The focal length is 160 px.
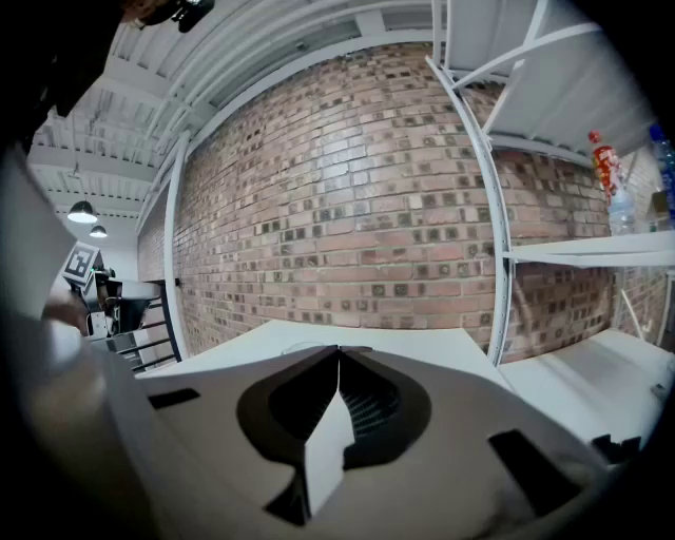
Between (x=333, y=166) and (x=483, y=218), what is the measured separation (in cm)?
61.8

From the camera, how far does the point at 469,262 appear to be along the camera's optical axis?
458mm

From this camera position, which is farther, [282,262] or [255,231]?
[255,231]

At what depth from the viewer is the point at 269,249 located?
2.462ft

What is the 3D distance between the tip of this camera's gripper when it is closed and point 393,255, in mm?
500

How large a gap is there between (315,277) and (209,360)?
0.488m

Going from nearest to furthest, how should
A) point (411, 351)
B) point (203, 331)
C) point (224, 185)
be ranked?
point (411, 351), point (224, 185), point (203, 331)

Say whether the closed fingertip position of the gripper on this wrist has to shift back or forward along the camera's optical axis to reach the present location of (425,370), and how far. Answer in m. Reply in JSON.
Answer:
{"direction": "back", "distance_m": 0.040}

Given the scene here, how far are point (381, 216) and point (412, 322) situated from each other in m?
0.406

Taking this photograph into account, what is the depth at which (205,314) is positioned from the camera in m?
1.060

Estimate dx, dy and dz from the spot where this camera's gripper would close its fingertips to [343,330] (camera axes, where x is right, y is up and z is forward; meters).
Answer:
(0.026, -0.190, 0.487)

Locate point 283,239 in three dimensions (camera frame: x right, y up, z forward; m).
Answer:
(-0.258, 0.133, 0.717)

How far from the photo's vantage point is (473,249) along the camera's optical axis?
0.451 m

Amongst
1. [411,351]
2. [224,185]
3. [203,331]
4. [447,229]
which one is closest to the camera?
[411,351]

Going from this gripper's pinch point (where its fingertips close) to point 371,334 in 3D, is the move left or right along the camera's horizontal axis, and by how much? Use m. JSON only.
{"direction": "right", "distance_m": 0.126}

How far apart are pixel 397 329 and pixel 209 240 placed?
1.308m

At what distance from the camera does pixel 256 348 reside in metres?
0.469

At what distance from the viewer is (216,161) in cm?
94.4

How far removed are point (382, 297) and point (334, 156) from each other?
24.51 inches

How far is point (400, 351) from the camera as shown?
0.409 m

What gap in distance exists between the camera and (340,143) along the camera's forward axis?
0.596 meters

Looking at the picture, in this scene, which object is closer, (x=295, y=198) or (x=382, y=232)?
(x=382, y=232)

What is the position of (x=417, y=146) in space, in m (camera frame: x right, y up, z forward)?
(0.305, 0.473, 0.488)

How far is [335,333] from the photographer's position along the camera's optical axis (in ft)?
1.876

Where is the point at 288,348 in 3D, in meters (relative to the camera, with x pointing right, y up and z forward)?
(-0.163, -0.263, 0.476)

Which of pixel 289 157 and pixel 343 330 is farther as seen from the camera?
pixel 289 157

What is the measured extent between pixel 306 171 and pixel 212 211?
82.5 centimetres
